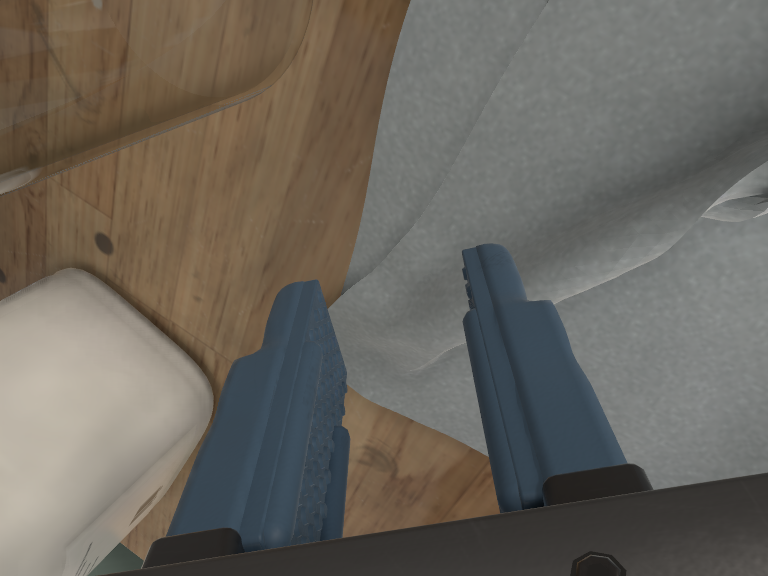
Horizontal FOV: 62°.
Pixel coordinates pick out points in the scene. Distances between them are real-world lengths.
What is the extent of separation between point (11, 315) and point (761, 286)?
0.993ft

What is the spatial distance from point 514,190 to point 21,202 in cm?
26.6

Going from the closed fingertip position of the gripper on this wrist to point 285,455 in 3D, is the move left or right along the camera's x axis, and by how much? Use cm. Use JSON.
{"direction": "left", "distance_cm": 1.9}

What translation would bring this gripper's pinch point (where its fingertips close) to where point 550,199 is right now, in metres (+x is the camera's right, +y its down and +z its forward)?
(0.049, -0.034, 0.049)

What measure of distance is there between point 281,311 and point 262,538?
6.0cm

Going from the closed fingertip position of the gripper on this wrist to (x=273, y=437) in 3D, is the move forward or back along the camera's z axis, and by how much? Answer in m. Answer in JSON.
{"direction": "back", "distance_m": 0.053}

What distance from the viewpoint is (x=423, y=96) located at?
8.12 inches

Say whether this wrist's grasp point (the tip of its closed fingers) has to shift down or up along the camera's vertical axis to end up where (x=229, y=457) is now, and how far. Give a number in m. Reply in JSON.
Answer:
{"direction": "down", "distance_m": 0.020}

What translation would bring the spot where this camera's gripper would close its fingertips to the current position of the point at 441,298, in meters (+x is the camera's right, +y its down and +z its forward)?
(0.016, -0.003, 0.069)

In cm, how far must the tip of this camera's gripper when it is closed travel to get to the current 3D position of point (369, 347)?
11.4

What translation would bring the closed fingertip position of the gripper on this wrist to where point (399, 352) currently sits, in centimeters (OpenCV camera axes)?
(0.2, 2.0, 10.0)

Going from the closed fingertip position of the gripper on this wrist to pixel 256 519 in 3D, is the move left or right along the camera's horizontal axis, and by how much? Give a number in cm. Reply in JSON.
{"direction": "left", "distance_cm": 2.1}

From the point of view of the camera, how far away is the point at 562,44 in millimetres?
179

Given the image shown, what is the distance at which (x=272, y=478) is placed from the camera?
0.303 ft

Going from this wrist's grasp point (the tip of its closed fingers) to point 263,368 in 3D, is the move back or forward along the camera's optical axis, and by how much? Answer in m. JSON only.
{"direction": "back", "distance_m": 0.036}

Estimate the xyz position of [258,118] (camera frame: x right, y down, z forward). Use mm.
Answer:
(-48, -64, 241)

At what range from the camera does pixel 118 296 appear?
1.069 feet

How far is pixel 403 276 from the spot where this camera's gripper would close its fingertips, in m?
0.087

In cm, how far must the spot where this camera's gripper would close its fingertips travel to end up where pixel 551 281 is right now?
6.0

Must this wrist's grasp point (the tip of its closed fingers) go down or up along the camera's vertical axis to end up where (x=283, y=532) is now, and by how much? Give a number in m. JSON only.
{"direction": "down", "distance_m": 0.027}
